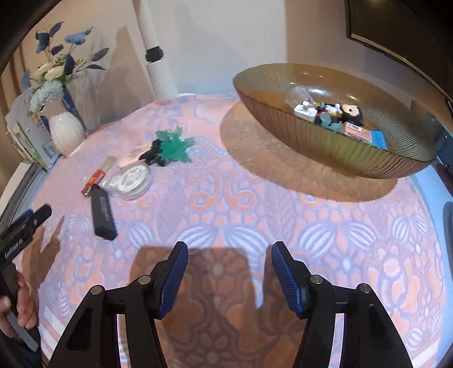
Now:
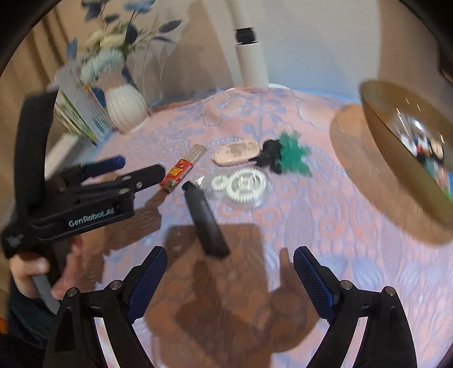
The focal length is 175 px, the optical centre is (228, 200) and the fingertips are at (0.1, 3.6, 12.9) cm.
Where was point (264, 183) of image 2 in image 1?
[145, 174]
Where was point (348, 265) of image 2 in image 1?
[218, 233]
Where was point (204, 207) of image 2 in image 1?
[101, 202]
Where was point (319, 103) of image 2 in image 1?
[218, 100]
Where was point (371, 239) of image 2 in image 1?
[249, 206]
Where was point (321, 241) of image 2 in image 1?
[190, 214]
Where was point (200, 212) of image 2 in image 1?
[96, 204]
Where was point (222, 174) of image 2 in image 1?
[119, 174]
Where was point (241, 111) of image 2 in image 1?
[147, 122]
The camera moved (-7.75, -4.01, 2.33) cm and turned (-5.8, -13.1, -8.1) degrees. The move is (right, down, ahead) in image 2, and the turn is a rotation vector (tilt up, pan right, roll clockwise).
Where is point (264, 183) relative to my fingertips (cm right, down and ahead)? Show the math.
Same point in image 1: (145, 174)
Lens distortion: too large to triangulate
Depth ≈ 15.8 cm
Right of the camera = (x - centre x) * depth / focal length = (264 - 228) * 15.8 / 175 = 3.3 cm
Down from the camera = (y - centre y) * depth / focal length = (183 - 200) * 15.8 / 175 = -1.5 cm
Offset = (right, down, depth) - fingertips = (3.3, -1.5, 15.8) - (0.1, 3.6, 12.9) = (3.2, -5.1, 2.9) cm
Between the fingers? no
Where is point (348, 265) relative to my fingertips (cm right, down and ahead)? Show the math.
Same point in image 1: (218, 233)
Lens distortion: too large to triangulate
Depth ≈ 11.2 cm
Right of the camera ≈ 9.9 cm
Down from the camera ≈ 5.4 cm
Offset = (right, down, depth) - fingertips = (9.9, 5.4, 11.2) - (0.1, 3.6, 12.9) = (9.8, 1.8, -1.7) cm
Between the fingers? no
